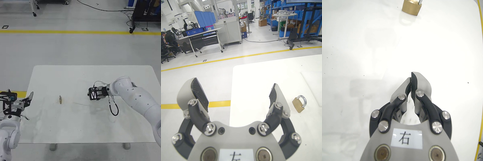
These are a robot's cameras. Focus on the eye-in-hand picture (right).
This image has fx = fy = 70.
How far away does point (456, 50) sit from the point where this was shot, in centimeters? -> 21.1 cm from the camera.
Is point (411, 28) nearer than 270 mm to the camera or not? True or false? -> True.
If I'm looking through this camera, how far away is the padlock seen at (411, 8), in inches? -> It's 6.6 in away.
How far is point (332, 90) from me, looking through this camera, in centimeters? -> Approximately 14.4 cm.
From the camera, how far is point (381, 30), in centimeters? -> The depth is 16.6 cm.
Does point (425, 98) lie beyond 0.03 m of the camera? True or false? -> True.
